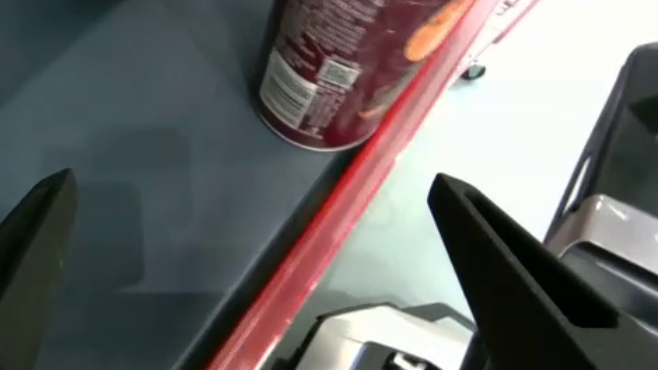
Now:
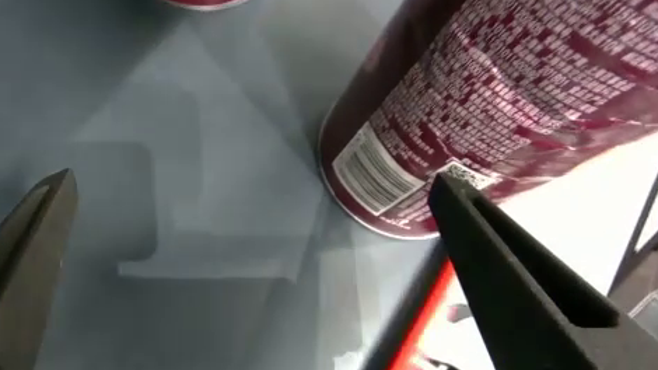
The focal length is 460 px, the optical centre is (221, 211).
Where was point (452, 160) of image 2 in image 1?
[327, 59]
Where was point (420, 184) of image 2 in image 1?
[314, 88]
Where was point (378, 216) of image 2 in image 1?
[297, 129]
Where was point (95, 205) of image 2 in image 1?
[71, 120]
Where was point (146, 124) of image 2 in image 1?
[114, 62]
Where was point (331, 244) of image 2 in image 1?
[258, 154]
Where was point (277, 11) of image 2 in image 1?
out of view
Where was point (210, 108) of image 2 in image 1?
[167, 52]
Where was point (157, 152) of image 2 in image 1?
[122, 83]
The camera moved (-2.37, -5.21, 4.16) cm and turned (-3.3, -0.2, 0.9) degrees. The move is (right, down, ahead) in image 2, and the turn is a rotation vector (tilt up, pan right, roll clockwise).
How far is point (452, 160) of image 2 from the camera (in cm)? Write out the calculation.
In image 1: (327, 59)
Lens distortion: small
Without the rotation = (327, 59) rotated by (3.3, 0.2, -0.9) degrees = (328, 27)
Parallax in y = 27 - 160 = -133 px
Pixels from centre = 27 - 211 = -184 px
Depth = (focal length * move down - pixels from centre * move ahead) / parallax = (460 * (-5.21) - (-184) * 4.16) / (-133) = (-2396.6 - (-765.44)) / (-133) = -1631.16 / (-133) = 12.3 cm
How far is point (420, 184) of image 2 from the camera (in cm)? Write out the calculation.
In image 1: (314, 88)
Lens distortion: small
Without the rotation = (314, 88) rotated by (3.3, 0.2, -0.9) degrees = (315, 58)
Parallax in y = 58 - 184 = -126 px
Pixels from centre = 58 - 211 = -153 px
Depth = (focal length * move down - pixels from centre * move ahead) / parallax = (460 * (-5.21) - (-153) * 4.16) / (-126) = (-2396.6 - (-636.48)) / (-126) = -1760.12 / (-126) = 14.0 cm
